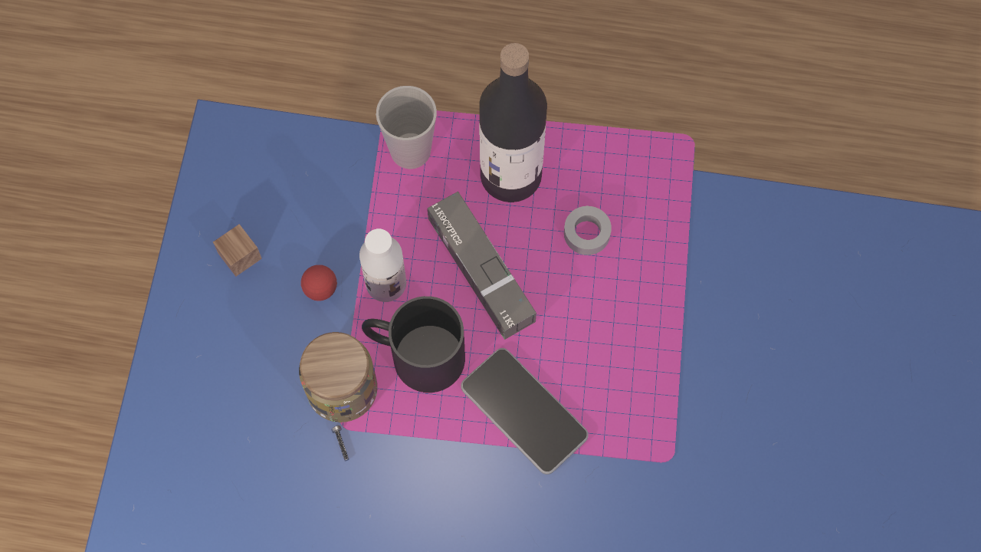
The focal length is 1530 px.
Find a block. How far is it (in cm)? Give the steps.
Position in the image: (237, 250)
Edge pixels: (225, 233), (249, 267)
Size in the image = sqrt((249 - 225)**2 + (267 - 233)**2) = 42 px
True size ~ 4.9 cm
Depth = focal length * true size / size in the image = 1530 * 4.9 / 42 = 178.5 cm
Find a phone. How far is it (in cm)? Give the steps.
Position in the image: (524, 411)
Edge pixels: (480, 365), (569, 456)
Size in the image = sqrt((569 - 480)**2 + (456 - 365)**2) = 127 px
True size ~ 14.9 cm
Depth = focal length * true size / size in the image = 1530 * 14.9 / 127 = 179.5 cm
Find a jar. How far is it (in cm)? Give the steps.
Position in the image: (338, 376)
Edge pixels: (304, 390), (371, 363)
Size in the image = sqrt((371 - 304)**2 + (390 - 363)**2) = 72 px
True size ~ 8.0 cm
Depth = focal length * true size / size in the image = 1530 * 8.0 / 72 = 170.0 cm
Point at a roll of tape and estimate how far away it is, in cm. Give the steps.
Position in the image: (592, 217)
Edge pixels: (587, 206), (587, 254)
Size in the image = 254 - 206 = 48 px
True size ~ 6.1 cm
Depth = focal length * true size / size in the image = 1530 * 6.1 / 48 = 194.4 cm
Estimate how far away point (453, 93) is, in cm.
266.7
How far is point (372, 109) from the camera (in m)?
2.66
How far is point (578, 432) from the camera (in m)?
1.76
